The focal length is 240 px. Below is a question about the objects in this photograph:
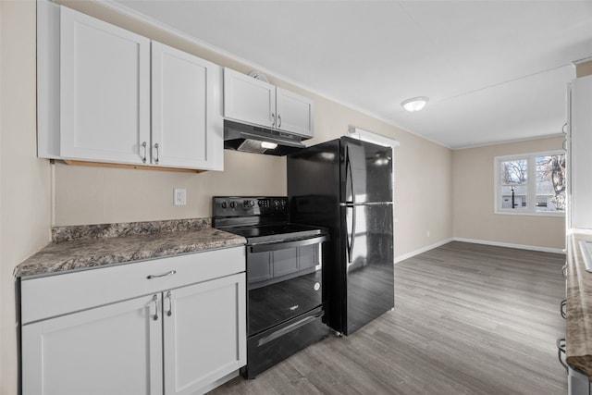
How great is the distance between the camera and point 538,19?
1.74 metres

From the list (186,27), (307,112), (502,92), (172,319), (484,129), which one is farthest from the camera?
(484,129)

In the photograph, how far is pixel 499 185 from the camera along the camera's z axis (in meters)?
5.71

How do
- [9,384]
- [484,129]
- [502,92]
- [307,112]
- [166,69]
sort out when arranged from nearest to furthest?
1. [9,384]
2. [166,69]
3. [307,112]
4. [502,92]
5. [484,129]

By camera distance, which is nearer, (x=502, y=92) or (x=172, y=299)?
(x=172, y=299)

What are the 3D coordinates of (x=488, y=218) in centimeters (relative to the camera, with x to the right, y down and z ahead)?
(469, 52, 580)

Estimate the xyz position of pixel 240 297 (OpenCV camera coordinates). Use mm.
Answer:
(-354, 643, 1535)

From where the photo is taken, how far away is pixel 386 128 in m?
4.07

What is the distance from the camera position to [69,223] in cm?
151

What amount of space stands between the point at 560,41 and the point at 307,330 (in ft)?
10.3

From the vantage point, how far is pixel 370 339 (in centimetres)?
203

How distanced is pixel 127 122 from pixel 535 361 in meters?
3.22

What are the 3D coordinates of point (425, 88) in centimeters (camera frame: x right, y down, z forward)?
(153, -130, 283)

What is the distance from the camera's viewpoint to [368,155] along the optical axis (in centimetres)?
221

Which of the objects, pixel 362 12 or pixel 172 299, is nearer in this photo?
pixel 172 299

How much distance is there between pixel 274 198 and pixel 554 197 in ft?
20.5

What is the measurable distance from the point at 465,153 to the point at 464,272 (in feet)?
12.4

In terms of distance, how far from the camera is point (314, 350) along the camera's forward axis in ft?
6.26

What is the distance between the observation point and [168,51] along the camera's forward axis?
1559 millimetres

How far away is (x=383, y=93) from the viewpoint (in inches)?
118

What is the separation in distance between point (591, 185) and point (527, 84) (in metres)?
1.53

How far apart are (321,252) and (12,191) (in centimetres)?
179

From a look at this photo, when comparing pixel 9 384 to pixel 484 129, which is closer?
pixel 9 384
